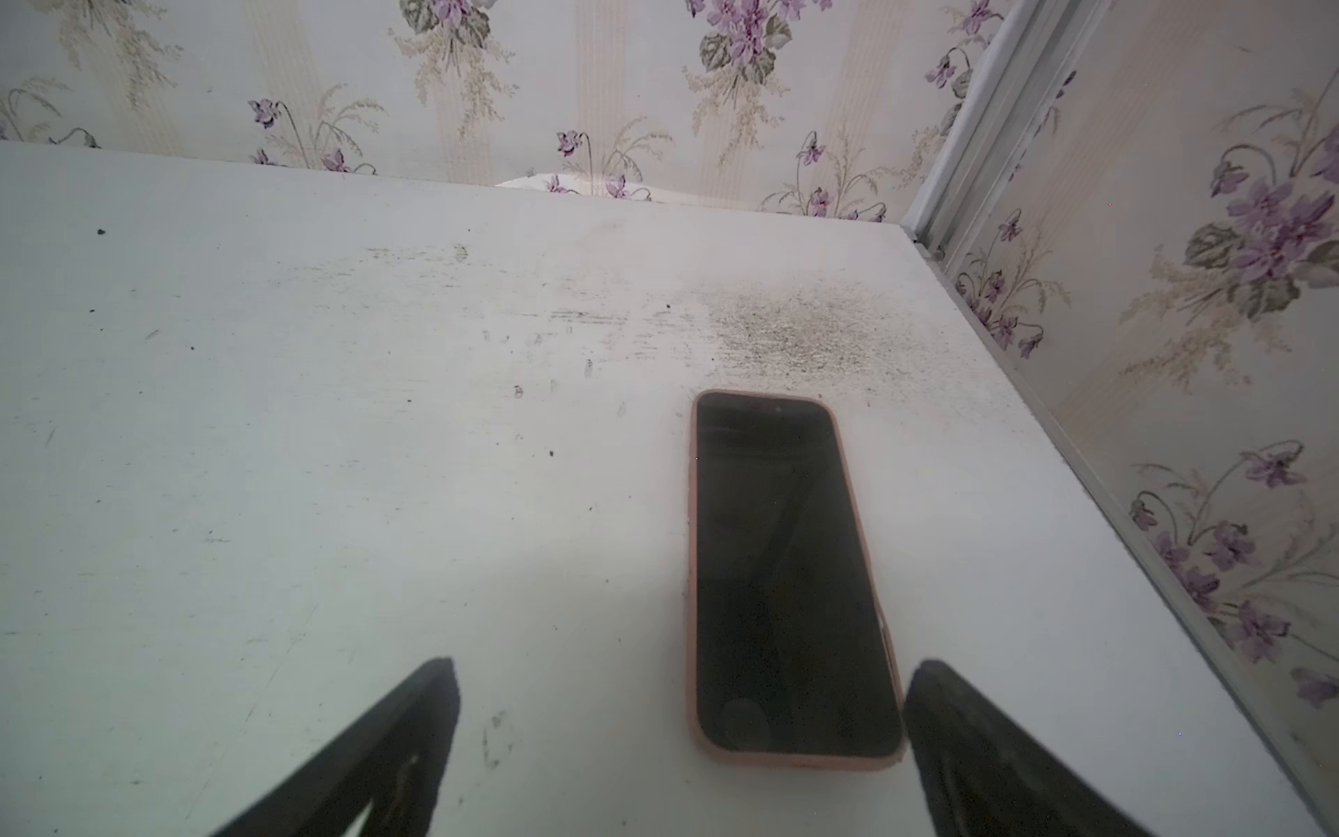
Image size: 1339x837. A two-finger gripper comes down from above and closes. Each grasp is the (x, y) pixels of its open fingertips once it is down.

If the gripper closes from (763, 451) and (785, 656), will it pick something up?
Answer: No

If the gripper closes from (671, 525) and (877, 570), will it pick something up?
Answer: Yes

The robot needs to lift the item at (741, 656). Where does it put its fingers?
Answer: [[669, 533], [874, 548]]

